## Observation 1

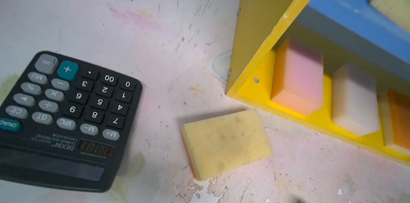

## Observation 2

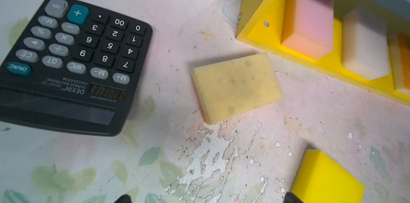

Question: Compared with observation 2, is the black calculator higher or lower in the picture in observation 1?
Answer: lower

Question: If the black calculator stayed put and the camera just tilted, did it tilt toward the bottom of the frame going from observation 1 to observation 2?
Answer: yes

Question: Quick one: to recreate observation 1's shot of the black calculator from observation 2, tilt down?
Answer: no

